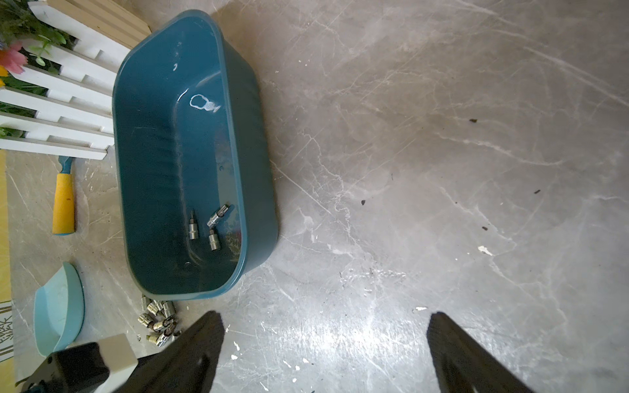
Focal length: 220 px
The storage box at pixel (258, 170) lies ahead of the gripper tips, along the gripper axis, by 14.1 cm.
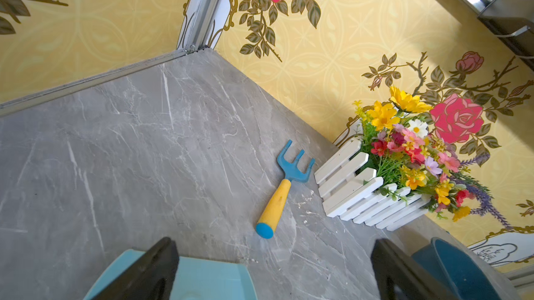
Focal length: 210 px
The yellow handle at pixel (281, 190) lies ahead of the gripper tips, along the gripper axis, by 19.0 cm.
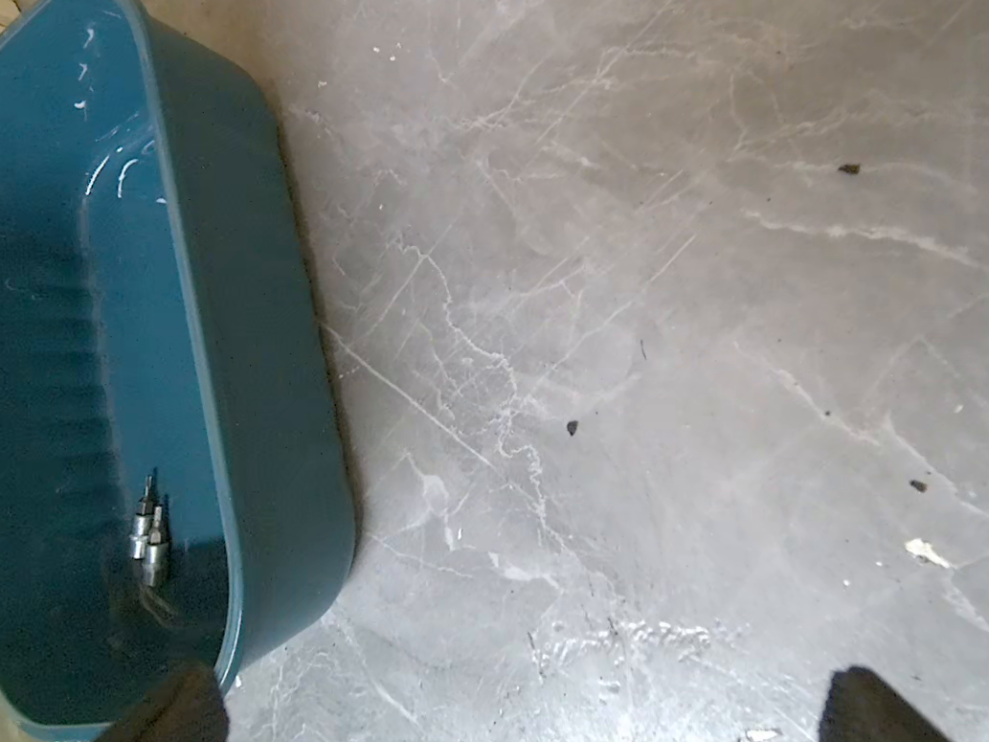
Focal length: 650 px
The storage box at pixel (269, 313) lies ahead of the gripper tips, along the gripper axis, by 14.4 cm.
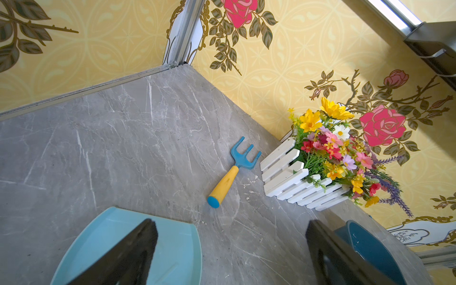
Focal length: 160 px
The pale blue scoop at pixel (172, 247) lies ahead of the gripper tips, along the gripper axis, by 7.2 cm.
